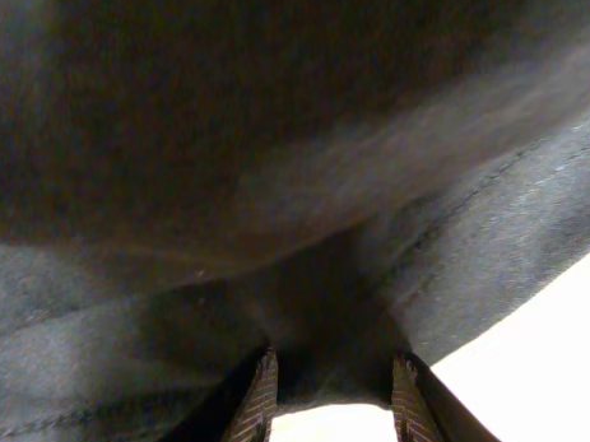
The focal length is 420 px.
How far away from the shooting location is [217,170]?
0.089m

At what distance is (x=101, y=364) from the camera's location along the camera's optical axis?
0.107 meters

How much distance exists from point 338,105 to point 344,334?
0.055m

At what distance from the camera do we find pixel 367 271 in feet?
0.320

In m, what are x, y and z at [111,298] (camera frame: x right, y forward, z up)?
(-0.042, 0.100, -0.018)

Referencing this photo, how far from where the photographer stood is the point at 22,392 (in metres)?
0.110

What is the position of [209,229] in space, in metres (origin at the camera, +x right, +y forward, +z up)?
(-0.019, 0.094, -0.002)

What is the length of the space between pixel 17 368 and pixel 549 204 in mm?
134

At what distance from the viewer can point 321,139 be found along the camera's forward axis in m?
0.085

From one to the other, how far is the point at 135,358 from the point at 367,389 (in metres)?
0.058

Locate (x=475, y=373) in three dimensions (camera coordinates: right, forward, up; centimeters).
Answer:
(4.7, 10.3, -4.0)

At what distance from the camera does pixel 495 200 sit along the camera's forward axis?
3.60 inches

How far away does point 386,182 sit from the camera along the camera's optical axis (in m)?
0.091

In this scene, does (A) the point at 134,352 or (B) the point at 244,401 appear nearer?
(B) the point at 244,401

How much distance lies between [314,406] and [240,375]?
3.7 cm

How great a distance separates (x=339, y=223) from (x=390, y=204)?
1.3 centimetres

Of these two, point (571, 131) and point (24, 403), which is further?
point (24, 403)

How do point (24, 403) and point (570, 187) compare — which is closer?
point (570, 187)

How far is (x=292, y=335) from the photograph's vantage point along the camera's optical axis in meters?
0.102

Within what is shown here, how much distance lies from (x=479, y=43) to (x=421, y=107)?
0.052ft

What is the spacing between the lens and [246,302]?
0.330ft
